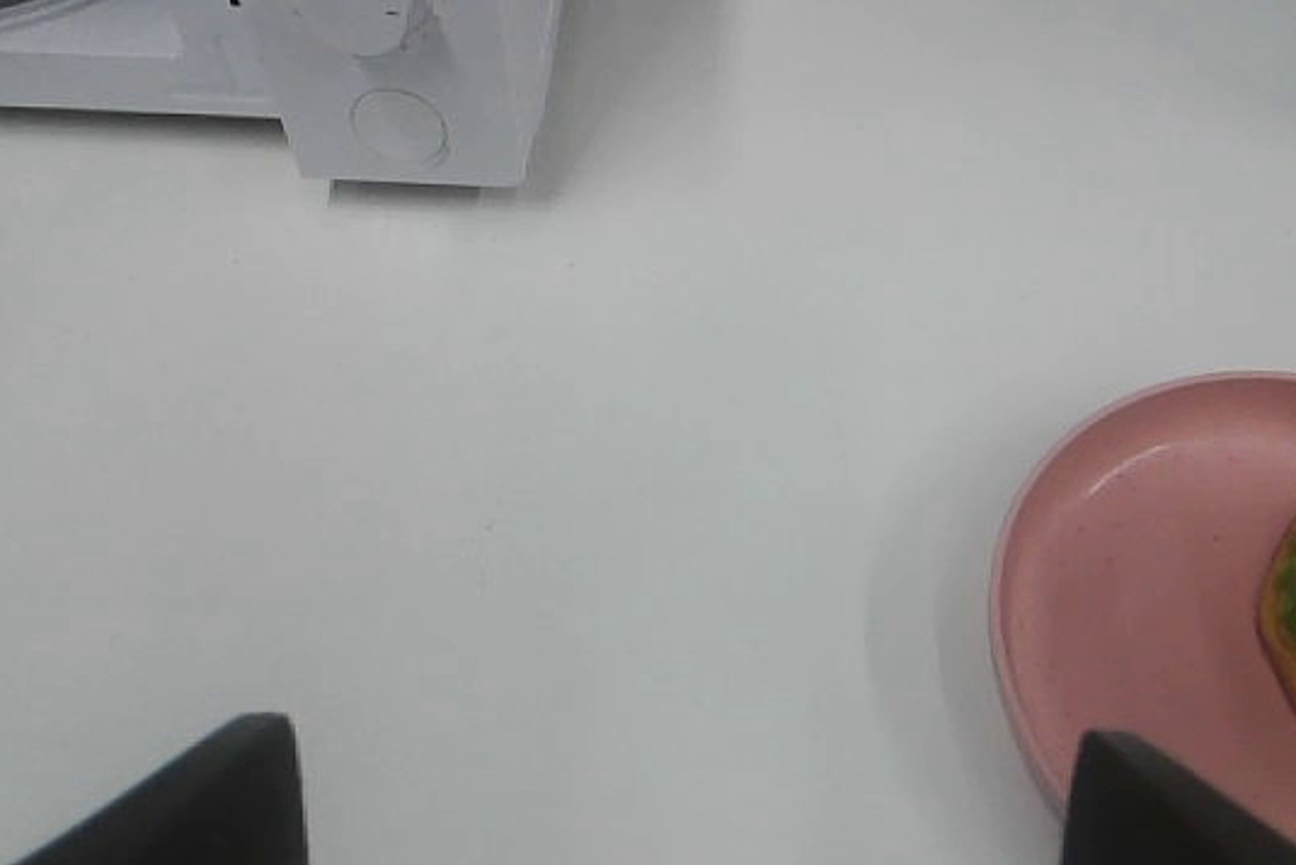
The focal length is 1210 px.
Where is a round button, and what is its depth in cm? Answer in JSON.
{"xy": [396, 124], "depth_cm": 46.7}
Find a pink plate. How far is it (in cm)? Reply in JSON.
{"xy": [1139, 536], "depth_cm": 40.4}
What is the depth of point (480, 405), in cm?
44.7
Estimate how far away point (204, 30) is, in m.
0.452
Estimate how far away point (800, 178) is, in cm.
51.1
